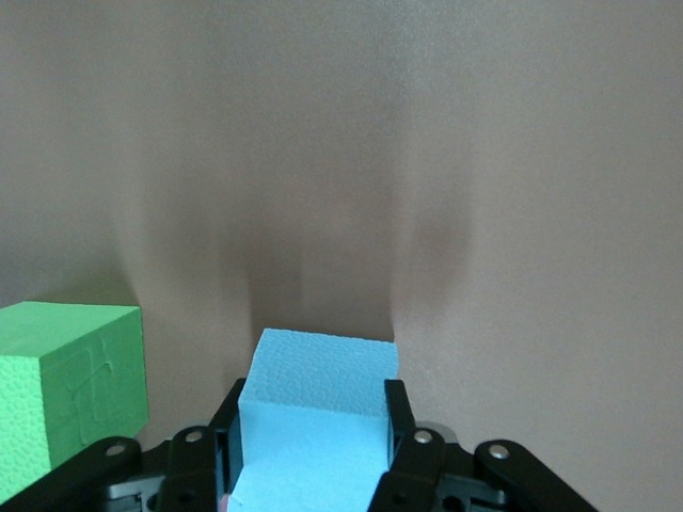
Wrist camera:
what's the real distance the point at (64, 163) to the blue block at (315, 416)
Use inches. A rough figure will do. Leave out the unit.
6
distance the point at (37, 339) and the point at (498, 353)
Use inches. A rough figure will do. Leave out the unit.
7
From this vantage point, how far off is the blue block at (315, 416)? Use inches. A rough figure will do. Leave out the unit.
5
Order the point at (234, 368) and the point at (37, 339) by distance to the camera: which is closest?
point at (37, 339)
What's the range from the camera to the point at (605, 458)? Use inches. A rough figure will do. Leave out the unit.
8
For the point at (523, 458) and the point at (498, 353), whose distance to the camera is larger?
point at (498, 353)
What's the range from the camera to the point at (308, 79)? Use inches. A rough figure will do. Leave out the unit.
7
